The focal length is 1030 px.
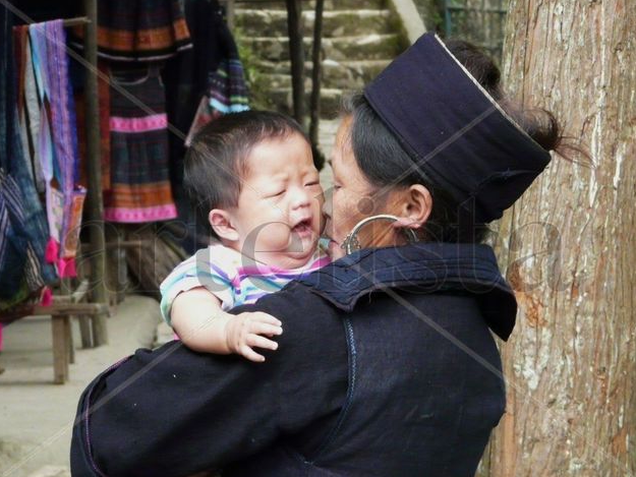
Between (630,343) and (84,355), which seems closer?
(630,343)

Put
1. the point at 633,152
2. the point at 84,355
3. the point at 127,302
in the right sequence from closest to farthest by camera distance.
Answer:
1. the point at 633,152
2. the point at 84,355
3. the point at 127,302

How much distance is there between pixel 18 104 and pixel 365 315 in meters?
3.22

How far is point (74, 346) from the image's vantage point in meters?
5.89

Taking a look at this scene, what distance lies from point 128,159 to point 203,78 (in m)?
0.73

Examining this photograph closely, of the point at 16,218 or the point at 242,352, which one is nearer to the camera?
the point at 242,352

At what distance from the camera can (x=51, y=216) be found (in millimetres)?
4667

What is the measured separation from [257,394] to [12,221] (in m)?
3.08

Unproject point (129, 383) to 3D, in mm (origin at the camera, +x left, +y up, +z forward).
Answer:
(281, -217, 1537)

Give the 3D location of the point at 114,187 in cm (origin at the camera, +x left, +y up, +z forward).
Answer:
(121, 30, 614)

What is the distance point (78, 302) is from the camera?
18.1 feet

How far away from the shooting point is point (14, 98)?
428 cm

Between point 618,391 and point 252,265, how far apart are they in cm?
130

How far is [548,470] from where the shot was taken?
278 cm

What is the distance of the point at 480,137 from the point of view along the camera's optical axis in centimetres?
153

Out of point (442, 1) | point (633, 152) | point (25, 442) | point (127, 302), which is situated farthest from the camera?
point (442, 1)

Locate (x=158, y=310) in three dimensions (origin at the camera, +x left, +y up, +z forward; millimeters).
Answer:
(1055, -477, 6792)

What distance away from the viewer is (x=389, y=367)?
1516mm

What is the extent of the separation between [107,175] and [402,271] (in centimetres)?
469

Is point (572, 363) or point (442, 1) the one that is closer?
point (572, 363)

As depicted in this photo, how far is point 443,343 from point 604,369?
4.37 ft

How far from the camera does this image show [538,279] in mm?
2729

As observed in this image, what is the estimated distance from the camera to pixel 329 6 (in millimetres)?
11110
